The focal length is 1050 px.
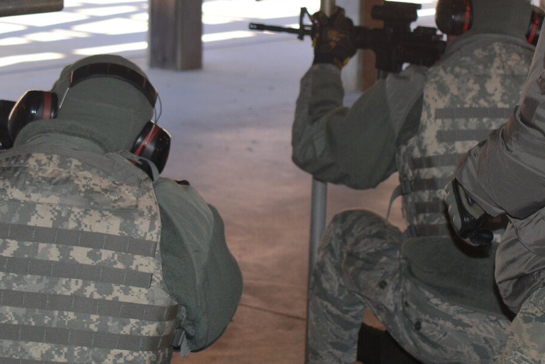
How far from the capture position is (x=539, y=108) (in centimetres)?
149

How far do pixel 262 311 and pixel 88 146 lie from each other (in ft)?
7.50

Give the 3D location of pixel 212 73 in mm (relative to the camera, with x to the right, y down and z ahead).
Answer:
(-498, -910, 8765)

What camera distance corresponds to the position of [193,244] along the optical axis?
1.70 m

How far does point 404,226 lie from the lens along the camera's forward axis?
522cm

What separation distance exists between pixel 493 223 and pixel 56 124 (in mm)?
854

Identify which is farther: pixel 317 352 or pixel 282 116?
pixel 282 116

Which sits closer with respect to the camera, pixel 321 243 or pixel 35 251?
pixel 35 251

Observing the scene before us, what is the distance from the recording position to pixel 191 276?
1.69 m

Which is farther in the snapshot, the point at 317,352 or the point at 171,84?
the point at 171,84

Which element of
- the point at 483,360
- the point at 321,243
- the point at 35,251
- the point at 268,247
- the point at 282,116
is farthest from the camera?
the point at 282,116

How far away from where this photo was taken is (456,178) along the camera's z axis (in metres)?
1.70

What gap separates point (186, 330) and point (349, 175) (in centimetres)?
86

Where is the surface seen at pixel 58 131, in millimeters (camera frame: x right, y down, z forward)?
(-356, -86, 1764)

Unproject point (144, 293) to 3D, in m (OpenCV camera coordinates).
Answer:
(-0.20, 0.17, 1.65)

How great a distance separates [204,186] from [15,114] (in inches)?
145

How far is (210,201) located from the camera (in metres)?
5.34

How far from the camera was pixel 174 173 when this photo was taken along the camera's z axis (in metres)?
5.51

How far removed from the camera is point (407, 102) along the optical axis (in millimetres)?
2507

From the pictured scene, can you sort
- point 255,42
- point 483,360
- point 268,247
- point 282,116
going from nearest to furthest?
point 483,360
point 268,247
point 282,116
point 255,42

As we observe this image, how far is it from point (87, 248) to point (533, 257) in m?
0.70

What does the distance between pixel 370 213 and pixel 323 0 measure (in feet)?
1.96

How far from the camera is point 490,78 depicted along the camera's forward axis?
250 cm
